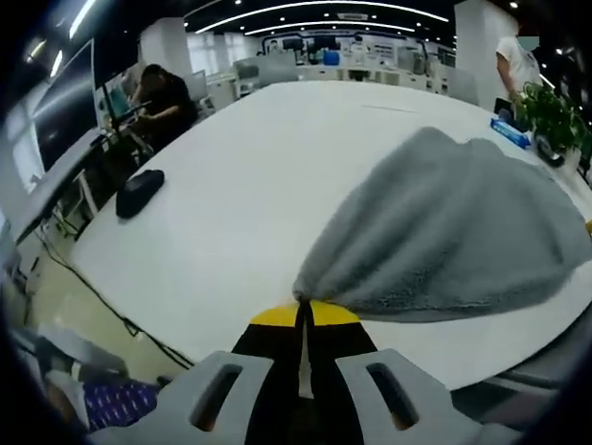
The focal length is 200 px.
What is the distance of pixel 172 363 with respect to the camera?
0.316 feet

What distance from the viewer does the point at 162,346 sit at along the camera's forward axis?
10.5cm

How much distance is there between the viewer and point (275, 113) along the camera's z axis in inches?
17.67

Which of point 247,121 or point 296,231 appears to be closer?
point 296,231

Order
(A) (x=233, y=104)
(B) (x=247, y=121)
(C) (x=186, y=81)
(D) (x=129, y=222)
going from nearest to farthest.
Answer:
1. (D) (x=129, y=222)
2. (B) (x=247, y=121)
3. (A) (x=233, y=104)
4. (C) (x=186, y=81)

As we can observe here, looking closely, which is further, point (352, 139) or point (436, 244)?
point (352, 139)

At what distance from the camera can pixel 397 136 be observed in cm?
30.2

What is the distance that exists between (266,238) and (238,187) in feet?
0.302

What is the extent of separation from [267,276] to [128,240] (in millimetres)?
195

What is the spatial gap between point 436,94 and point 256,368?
1253 mm

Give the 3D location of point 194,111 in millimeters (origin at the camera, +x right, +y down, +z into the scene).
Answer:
(-959, -1031, 1540)

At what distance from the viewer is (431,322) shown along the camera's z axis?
4.05 inches

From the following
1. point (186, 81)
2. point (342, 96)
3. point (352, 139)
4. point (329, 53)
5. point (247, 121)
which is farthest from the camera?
point (329, 53)

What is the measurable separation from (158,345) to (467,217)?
273 millimetres

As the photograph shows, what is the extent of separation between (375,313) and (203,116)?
2.119m

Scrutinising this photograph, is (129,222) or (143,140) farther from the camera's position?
(143,140)

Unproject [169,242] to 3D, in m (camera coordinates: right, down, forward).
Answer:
(-0.133, 0.021, 0.183)

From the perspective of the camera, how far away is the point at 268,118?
42.8 cm

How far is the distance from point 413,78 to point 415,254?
2890mm

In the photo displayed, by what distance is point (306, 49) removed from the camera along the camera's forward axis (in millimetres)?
3975

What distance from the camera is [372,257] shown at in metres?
0.132

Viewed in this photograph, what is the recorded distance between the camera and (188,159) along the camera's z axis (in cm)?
32.2

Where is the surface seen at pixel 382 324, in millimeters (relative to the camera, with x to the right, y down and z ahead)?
(55, 66, 110)
